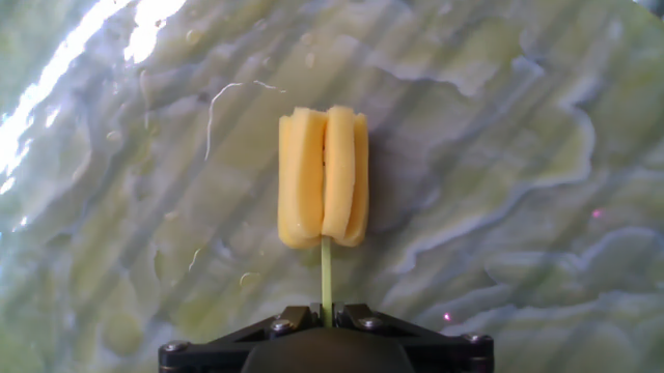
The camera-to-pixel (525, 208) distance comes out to 269mm.
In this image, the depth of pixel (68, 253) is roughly 296mm.
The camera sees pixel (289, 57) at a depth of 279mm.
